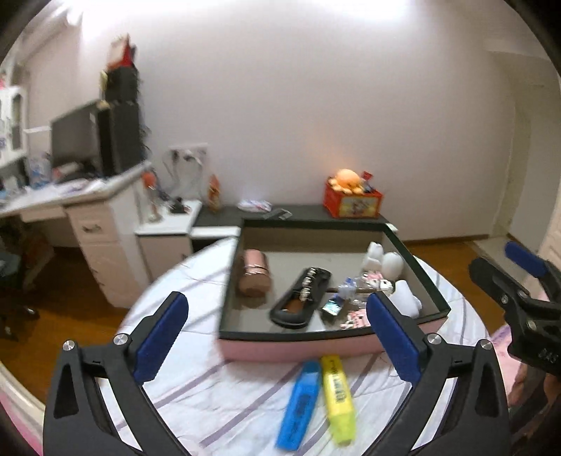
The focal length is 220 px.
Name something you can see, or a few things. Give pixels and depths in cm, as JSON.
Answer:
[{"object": "black case", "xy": [302, 298], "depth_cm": 22.3}, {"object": "yellow highlighter", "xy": [338, 396], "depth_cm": 15.4}, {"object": "shallow pink box", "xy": [298, 346], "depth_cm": 18.5}, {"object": "rose-coloured cylinder", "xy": [254, 277], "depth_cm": 26.9}, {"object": "blue highlighter", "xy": [302, 403], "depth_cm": 15.0}]

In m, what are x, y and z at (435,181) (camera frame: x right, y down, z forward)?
(1.355, -0.420, 1.423)

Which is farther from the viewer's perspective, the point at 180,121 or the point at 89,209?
the point at 180,121

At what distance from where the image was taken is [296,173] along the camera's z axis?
1.287 meters

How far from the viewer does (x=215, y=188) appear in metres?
1.166

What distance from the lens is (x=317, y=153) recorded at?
1242 mm

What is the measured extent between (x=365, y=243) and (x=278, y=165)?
969 mm

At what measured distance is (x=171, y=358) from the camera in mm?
191

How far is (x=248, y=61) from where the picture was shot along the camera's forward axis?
0.917 m

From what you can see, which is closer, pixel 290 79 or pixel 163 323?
pixel 163 323

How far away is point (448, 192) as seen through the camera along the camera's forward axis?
1491mm

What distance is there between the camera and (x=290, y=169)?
1272 millimetres

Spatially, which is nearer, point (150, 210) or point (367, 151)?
point (150, 210)

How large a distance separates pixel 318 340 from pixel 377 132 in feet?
4.639

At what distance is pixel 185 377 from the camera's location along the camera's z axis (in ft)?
0.569

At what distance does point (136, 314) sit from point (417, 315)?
361 millimetres

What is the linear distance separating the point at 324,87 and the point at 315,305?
49.14 inches

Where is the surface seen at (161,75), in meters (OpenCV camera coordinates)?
(-0.654, -0.894, 0.870)
